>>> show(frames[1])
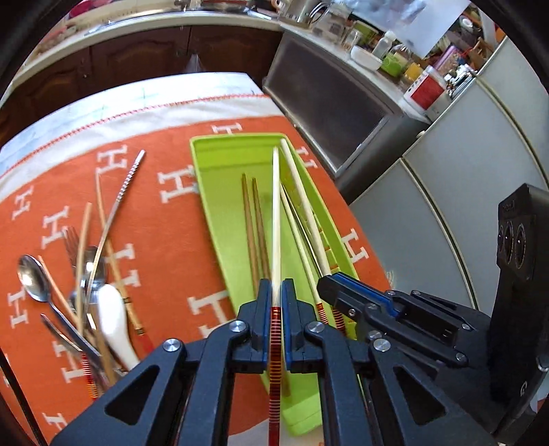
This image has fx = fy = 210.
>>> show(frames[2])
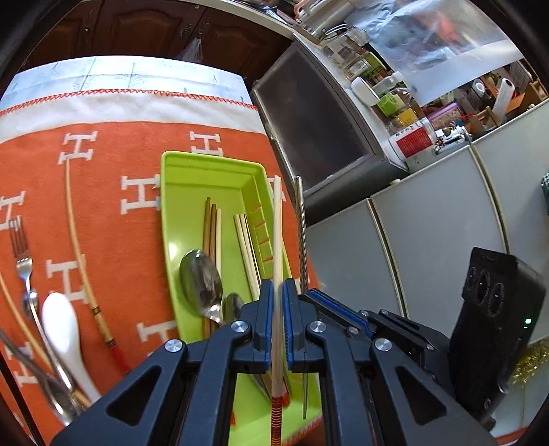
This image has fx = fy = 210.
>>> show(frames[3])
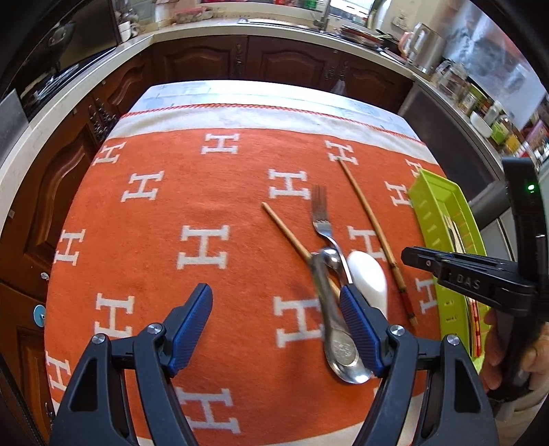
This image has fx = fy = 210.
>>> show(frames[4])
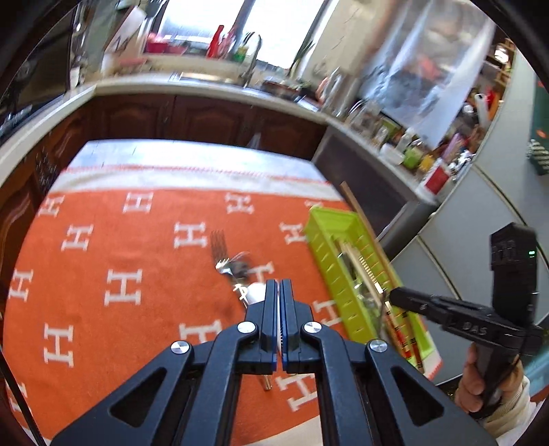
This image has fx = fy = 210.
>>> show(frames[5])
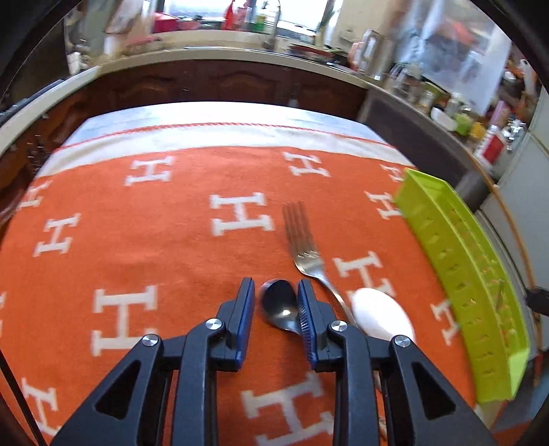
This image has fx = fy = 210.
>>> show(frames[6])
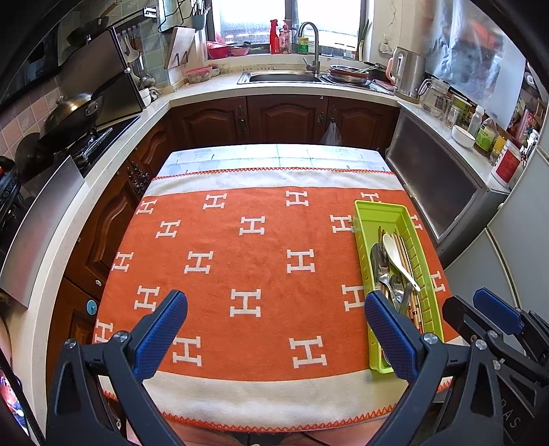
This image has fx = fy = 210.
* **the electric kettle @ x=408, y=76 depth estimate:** 680mm
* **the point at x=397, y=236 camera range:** 372mm
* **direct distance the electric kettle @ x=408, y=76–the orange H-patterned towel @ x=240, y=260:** 1168mm
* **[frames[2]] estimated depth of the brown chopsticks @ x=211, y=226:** 218mm
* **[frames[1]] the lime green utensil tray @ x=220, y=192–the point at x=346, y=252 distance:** 150mm
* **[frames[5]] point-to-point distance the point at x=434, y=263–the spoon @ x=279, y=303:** 184mm
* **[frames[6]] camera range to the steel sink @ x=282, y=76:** 933mm
